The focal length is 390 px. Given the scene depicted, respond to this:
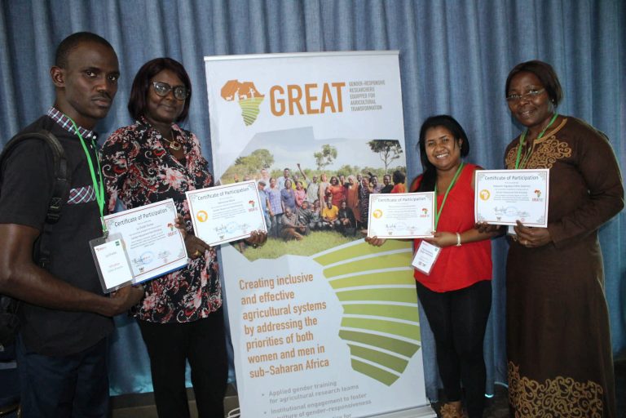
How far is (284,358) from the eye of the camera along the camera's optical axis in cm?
262

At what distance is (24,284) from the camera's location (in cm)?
137

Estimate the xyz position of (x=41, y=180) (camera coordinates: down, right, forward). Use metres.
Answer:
(-0.10, -0.98, 1.42)

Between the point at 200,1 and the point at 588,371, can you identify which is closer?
the point at 588,371

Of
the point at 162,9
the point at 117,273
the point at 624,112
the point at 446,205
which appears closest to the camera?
the point at 117,273

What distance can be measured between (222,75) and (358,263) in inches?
60.4

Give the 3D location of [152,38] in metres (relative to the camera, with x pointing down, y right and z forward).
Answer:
(-1.20, -1.13, 2.79)

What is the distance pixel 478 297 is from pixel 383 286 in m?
0.63

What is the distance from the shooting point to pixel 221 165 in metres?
2.57

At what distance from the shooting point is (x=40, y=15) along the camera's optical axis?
271 centimetres

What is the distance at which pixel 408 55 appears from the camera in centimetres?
296

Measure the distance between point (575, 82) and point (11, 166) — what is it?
12.7 ft

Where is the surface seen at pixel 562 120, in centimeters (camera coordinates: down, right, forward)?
(-50, 140, 222)

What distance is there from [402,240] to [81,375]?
6.52 feet

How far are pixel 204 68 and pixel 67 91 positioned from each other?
1418 millimetres

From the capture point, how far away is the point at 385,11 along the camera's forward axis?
3.00m

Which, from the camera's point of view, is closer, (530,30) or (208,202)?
(208,202)

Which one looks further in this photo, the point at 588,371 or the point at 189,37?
the point at 189,37

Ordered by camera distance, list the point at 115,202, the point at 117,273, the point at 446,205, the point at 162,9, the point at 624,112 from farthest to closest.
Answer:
the point at 624,112
the point at 162,9
the point at 446,205
the point at 115,202
the point at 117,273

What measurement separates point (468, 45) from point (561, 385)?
2419mm

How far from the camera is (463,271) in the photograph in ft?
7.68

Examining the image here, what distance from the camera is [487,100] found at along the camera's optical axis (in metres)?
3.15

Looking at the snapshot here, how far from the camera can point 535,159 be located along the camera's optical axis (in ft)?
7.29
